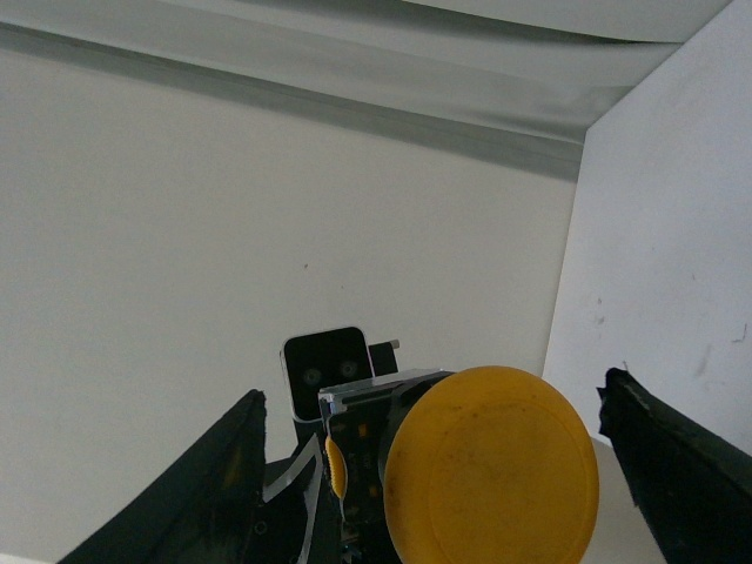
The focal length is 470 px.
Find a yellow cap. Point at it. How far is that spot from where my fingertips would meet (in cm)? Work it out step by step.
Where the fingertips would meet: pixel (413, 392), depth: about 10.0 cm
Yellow cap: pixel (491, 475), depth: about 7.2 cm
Forward = object depth - fingertip depth = 7.2 - 10.0 = -2.8 cm
Right of the fingertips: about 1.0 cm
Down from the fingertips: about 0.7 cm
Total distance = sqrt(forward^2 + right^2 + down^2) = sqrt((-2.8)^2 + 1.0^2 + 0.7^2) = 3.1 cm
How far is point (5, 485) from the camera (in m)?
0.75
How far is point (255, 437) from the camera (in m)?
0.09
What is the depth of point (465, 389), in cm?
7.6
